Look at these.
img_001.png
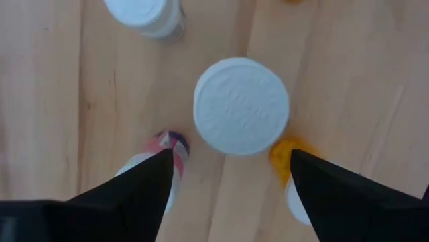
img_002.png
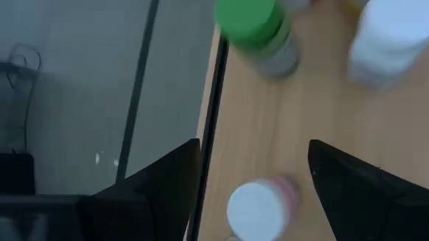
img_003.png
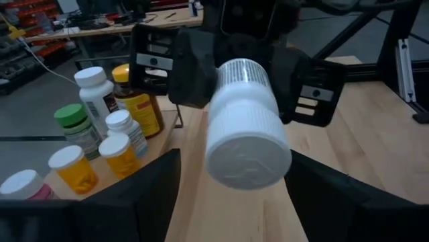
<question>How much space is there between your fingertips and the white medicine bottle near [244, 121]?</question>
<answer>Roughly 35 millimeters.</answer>
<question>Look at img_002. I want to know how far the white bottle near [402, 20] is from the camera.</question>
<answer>Roughly 125 millimeters.</answer>
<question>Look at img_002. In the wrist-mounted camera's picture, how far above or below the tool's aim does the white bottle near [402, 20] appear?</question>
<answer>58 millimeters up.</answer>
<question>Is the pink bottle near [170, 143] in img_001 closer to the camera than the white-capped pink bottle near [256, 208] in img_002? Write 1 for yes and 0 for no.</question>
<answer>0</answer>
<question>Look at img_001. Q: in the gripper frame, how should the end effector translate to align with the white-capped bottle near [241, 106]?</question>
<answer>3 millimeters right, 27 millimeters up.</answer>
